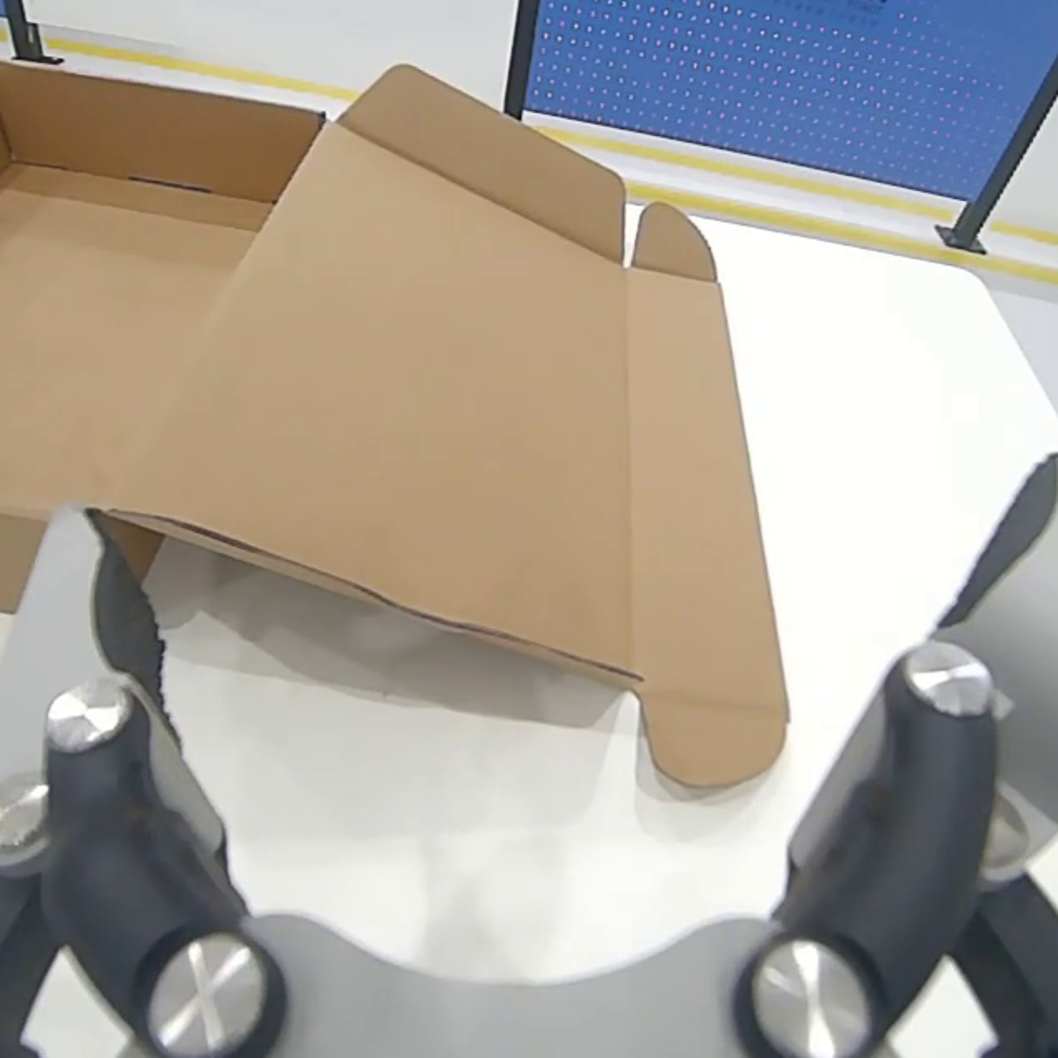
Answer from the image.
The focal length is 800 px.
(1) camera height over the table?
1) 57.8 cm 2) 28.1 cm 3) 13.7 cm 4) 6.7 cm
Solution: 2)
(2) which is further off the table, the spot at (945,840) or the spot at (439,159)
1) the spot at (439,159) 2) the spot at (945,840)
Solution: 2)
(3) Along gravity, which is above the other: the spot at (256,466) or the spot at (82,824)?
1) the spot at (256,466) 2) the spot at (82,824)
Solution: 2)
